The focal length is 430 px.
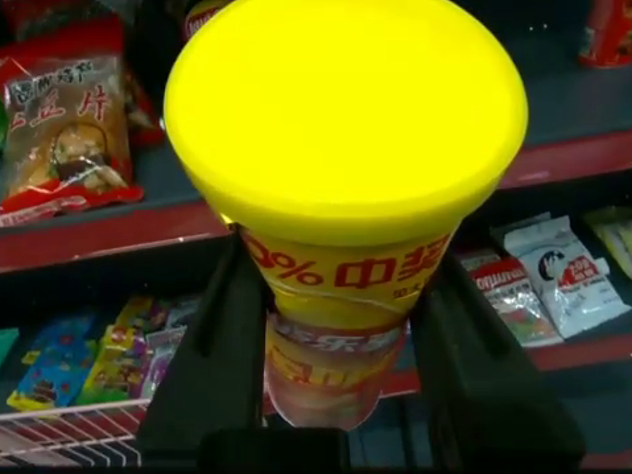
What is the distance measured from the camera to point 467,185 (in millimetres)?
62

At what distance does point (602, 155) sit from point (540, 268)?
1.298 ft

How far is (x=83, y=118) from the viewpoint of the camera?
48.8 centimetres

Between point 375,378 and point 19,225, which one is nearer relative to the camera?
point 375,378

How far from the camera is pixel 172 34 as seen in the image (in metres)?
0.612

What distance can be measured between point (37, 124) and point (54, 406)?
1.817 ft

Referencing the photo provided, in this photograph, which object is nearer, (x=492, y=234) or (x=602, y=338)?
(x=602, y=338)

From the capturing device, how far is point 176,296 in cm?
92.5

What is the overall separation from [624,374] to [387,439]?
2.052 ft

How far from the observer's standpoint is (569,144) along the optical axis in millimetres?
451

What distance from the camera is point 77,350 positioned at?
0.861 m

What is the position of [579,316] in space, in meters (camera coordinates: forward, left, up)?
(0.756, -0.459, -0.138)

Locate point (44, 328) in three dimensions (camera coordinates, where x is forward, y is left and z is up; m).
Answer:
(0.918, 0.600, -0.201)

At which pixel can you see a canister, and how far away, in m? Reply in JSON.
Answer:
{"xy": [341, 131], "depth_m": 0.064}

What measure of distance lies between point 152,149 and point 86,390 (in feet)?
1.637

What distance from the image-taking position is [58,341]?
882 mm

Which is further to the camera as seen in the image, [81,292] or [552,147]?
[81,292]

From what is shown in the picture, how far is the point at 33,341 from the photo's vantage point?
3.011 ft
